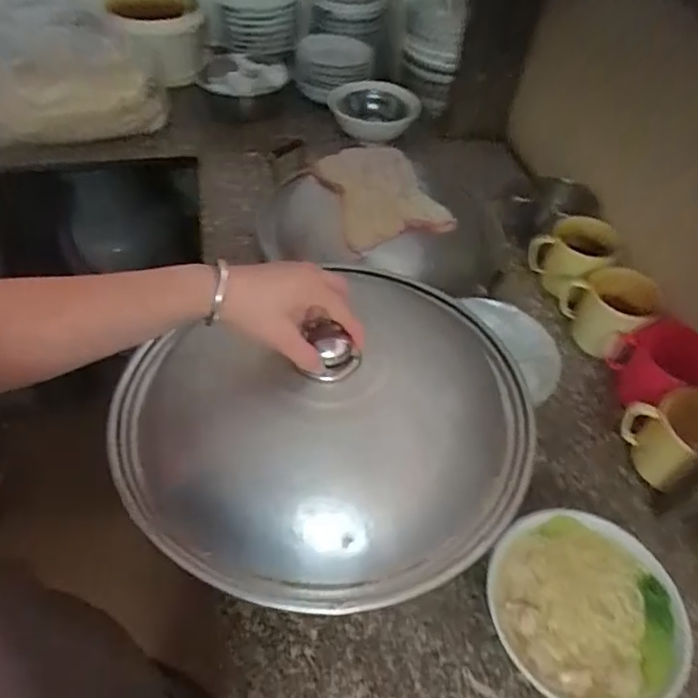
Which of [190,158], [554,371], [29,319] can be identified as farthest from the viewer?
[190,158]

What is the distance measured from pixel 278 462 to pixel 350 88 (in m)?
0.986

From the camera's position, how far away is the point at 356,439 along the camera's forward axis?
18.33 inches

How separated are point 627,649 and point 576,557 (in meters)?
0.087

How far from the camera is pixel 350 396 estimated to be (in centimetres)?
47.1

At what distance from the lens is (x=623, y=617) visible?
52.7cm

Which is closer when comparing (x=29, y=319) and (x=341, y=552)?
(x=29, y=319)

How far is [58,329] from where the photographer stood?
38.8 cm

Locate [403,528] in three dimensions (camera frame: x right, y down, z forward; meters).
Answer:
(0.044, 0.146, 0.452)

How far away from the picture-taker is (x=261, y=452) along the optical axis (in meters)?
0.475

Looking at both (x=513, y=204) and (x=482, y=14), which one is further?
(x=482, y=14)

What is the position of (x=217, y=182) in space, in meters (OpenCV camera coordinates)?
(-0.287, -0.363, 1.212)

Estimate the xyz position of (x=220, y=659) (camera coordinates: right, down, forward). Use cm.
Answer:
(-12.4, 30.0, 53.7)

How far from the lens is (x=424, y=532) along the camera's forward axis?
458 millimetres

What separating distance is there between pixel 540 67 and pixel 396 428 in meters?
0.999

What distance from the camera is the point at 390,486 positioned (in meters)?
0.457

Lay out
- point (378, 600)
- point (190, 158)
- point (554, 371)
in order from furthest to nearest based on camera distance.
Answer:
point (190, 158) > point (554, 371) > point (378, 600)

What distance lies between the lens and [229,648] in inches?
21.35

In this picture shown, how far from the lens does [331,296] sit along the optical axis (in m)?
0.462

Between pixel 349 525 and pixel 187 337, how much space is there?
0.763ft

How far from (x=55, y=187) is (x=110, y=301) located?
1.027 m

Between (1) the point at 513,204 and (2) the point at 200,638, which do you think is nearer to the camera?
(2) the point at 200,638

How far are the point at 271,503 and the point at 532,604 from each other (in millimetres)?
275
